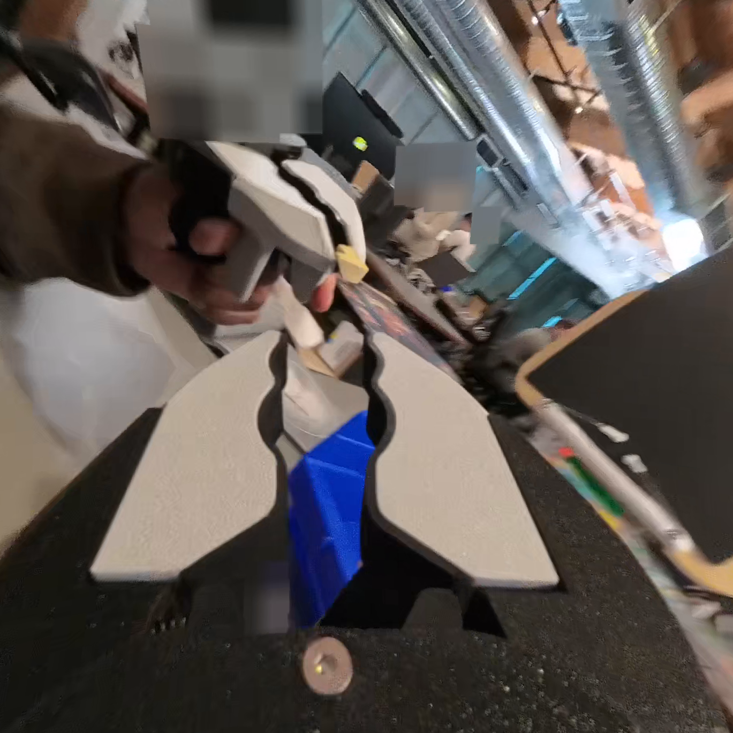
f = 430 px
What is the direct line distance between the spot at pixel column 20, row 370 and the spot at pixel column 331, row 271 (mm)? Answer: 213
How much is the distance from the spot at pixel column 568, row 424 to the spot at pixel column 74, row 86 (mm)? Answer: 715
Can you tell me which is farther away, the spot at pixel column 20, row 370 or the spot at pixel column 568, row 424? Answer: spot at pixel column 568, row 424
How far does the spot at pixel column 331, row 271 lie from the point of view of this shot (mm)? Answer: 170
For the spot at pixel column 672, row 349 and the spot at pixel column 0, row 155, whose distance to the camera is larger? Answer: spot at pixel column 672, row 349
What's the depth of the spot at pixel column 673, row 235 in this frame (mm)? Answer: 4353
